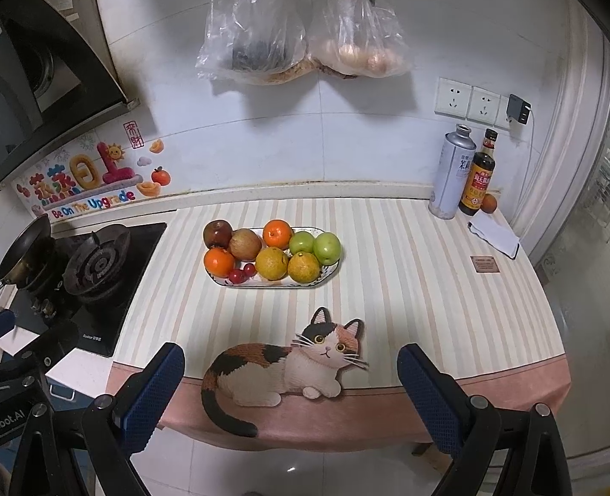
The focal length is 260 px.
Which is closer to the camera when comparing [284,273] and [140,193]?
[284,273]

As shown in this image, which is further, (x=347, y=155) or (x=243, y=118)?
(x=347, y=155)

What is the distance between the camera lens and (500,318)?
1.390 feet

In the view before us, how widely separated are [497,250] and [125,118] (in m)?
1.005

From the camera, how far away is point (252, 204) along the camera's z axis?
70.2cm

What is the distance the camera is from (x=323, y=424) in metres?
0.335

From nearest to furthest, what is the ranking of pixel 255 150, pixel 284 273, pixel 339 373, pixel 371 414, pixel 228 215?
pixel 371 414, pixel 339 373, pixel 284 273, pixel 255 150, pixel 228 215

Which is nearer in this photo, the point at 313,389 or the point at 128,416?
the point at 128,416

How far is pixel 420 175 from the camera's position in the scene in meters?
0.644

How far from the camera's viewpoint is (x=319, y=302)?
1.595 feet

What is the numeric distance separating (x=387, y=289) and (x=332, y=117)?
0.392 m

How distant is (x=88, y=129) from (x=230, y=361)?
621mm

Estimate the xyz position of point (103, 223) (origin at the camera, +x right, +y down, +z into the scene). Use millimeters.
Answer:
(-713, -106, 737)

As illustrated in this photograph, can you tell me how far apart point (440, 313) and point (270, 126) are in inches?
21.17

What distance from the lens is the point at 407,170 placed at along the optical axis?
63.8 cm

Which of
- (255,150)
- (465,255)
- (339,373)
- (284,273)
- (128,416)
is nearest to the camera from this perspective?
(128,416)

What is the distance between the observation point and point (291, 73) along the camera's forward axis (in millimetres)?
428

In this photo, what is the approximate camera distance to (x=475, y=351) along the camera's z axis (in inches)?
15.24

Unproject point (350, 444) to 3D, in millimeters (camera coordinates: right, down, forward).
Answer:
(76, 301, 322)

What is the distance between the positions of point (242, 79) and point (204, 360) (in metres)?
0.541

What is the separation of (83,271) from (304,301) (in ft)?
2.069

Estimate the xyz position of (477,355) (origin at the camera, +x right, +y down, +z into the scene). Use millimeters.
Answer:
(323, 189, 381)

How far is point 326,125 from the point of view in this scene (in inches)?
22.02
